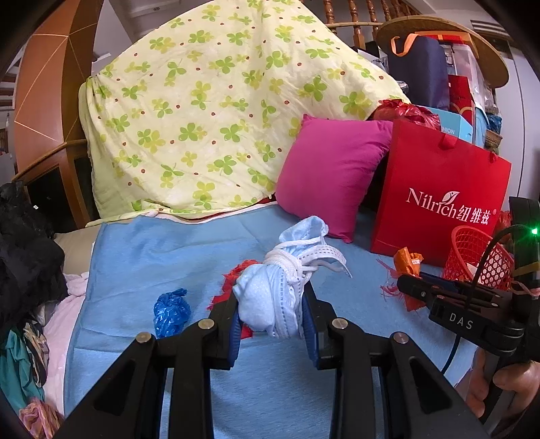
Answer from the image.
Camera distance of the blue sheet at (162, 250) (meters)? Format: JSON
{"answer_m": 0.547}
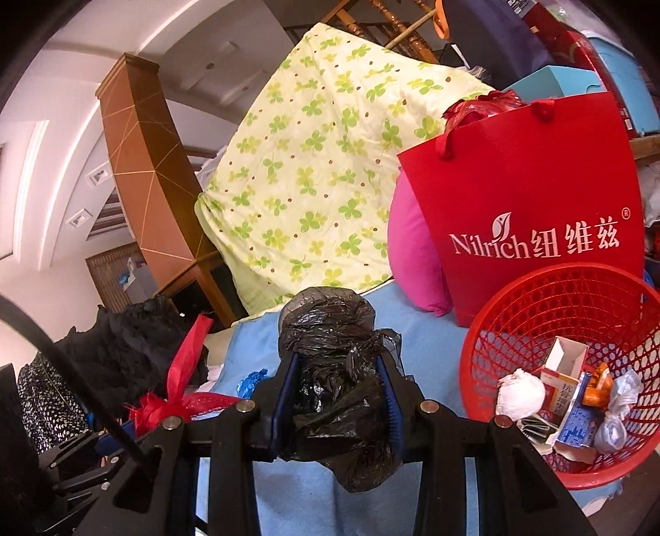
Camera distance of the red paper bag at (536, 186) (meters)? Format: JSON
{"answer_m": 0.186}
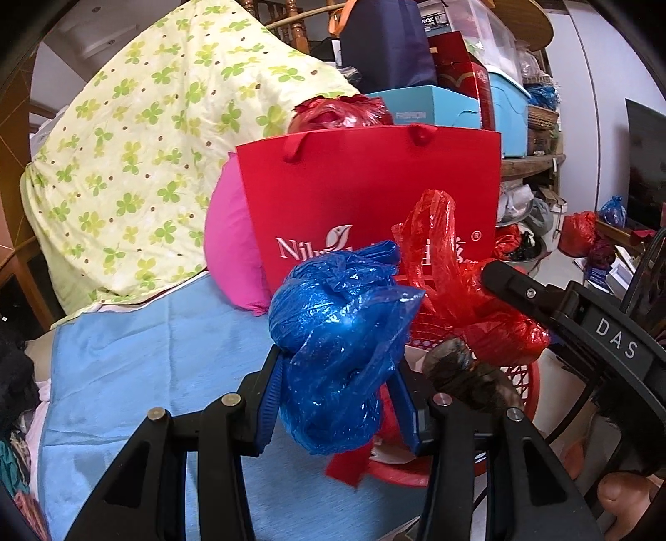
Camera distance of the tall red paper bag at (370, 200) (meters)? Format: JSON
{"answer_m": 0.262}
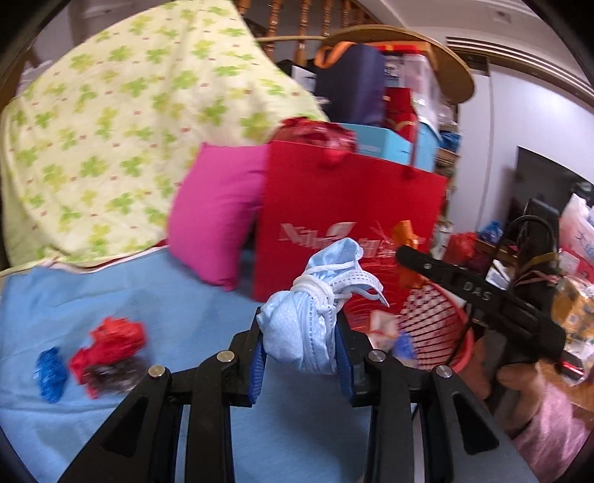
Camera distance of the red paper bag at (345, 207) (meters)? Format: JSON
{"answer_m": 0.348}
